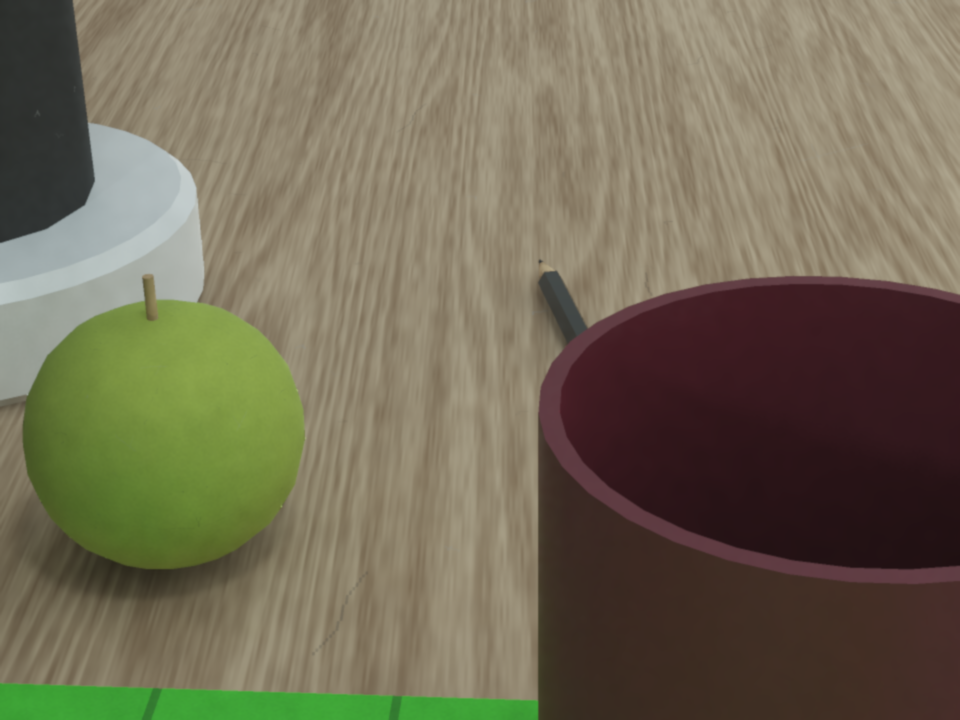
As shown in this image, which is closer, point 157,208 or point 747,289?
point 747,289

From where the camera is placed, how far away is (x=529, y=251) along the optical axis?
0.558 metres

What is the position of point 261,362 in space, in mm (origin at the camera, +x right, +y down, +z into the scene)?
(-48, 1, 392)

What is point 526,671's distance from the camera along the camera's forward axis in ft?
1.222

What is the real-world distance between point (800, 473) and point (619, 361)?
0.045 meters

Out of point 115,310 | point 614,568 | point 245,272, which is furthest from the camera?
point 245,272

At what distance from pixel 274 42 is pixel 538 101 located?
13.2 centimetres

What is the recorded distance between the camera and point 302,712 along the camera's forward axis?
361 millimetres

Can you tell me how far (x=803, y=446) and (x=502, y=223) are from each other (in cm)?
28.8

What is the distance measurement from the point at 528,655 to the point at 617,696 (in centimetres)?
13.8

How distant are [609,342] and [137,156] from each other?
0.298 metres

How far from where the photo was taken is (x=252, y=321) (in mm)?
518

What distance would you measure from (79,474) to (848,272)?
0.260 meters

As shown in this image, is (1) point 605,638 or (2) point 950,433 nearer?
(1) point 605,638

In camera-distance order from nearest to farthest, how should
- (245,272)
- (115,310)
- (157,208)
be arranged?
(115,310) < (157,208) < (245,272)

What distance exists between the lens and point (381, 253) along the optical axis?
0.559m

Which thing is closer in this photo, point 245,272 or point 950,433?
point 950,433

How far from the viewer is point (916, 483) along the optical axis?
29.7cm

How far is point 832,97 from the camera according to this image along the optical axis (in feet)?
2.225

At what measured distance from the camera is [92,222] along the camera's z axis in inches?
19.50

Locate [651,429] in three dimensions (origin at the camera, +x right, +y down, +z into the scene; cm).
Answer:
(2.8, 1.1, 29.0)

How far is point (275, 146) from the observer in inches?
25.26

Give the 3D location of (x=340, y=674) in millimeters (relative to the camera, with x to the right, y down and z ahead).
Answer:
(-29, 65, 373)
